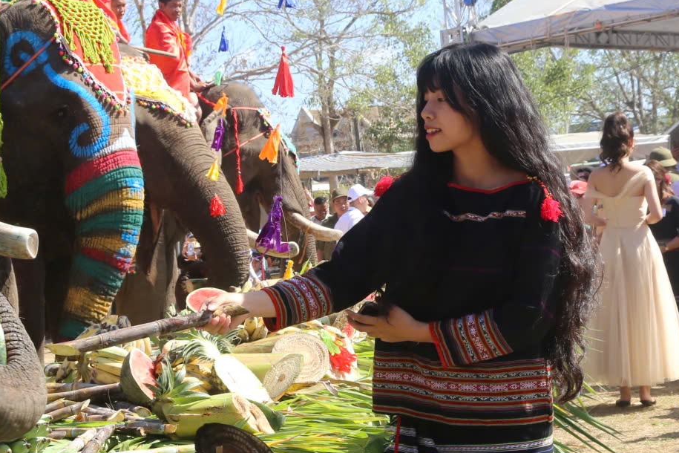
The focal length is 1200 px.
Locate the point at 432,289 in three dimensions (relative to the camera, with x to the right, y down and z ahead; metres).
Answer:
(0.21, 0.14, 2.70)

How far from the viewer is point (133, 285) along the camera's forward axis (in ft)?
23.3

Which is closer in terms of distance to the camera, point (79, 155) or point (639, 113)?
point (79, 155)

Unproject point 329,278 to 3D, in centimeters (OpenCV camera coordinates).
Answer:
(-2, 12, 276)

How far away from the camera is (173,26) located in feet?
30.6

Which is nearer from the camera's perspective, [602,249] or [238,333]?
[238,333]

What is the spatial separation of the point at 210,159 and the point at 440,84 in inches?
162

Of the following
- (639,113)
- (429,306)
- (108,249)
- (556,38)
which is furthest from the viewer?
(639,113)

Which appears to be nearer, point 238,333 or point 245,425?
point 245,425

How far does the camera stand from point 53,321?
224 inches

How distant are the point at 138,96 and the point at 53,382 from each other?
2.83m

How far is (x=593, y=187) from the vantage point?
766cm

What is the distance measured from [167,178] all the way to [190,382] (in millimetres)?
3247

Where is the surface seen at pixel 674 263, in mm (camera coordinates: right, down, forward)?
(2930, 320, 10587)

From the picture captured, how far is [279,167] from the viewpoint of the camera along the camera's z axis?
989 centimetres

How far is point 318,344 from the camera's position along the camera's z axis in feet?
13.7

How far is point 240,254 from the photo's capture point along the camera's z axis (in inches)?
258

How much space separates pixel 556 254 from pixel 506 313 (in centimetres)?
17

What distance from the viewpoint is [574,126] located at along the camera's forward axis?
55860 millimetres

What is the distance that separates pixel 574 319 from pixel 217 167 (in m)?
4.35

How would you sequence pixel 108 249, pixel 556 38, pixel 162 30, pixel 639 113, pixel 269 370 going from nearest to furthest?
1. pixel 269 370
2. pixel 108 249
3. pixel 162 30
4. pixel 556 38
5. pixel 639 113

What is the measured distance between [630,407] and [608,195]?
1419mm

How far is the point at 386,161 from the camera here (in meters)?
31.0
